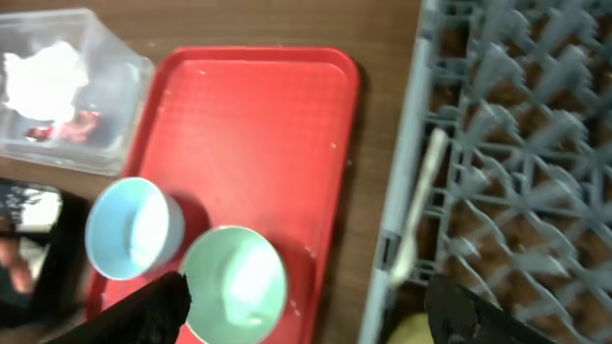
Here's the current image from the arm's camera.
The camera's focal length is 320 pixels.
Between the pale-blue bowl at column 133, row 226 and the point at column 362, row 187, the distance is 30 centimeters.
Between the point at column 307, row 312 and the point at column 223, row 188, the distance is 18 centimeters.
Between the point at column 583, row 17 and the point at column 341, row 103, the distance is 24 centimeters.
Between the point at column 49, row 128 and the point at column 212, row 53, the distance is 29 centimeters.
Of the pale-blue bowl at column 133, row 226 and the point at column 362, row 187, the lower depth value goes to the point at column 362, row 187.
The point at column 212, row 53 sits 44 centimeters from the camera.
